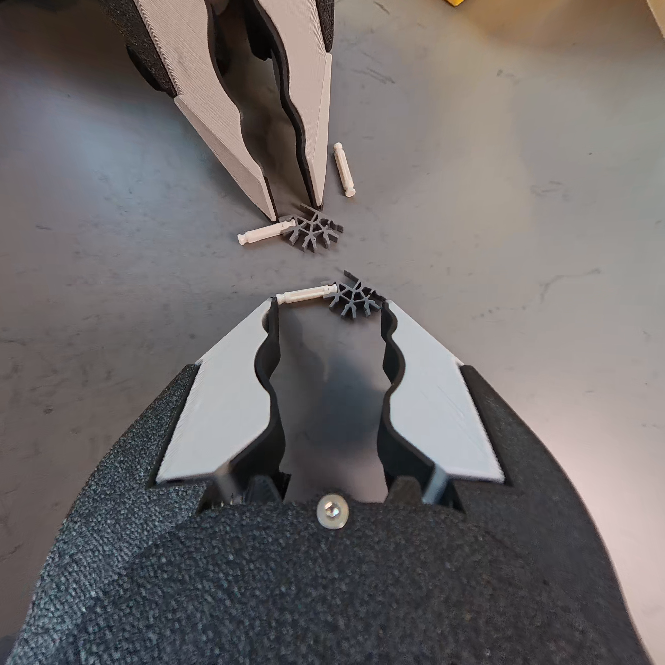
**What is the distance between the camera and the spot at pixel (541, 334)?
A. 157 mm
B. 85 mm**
A

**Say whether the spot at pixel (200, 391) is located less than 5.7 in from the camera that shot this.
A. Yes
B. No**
A

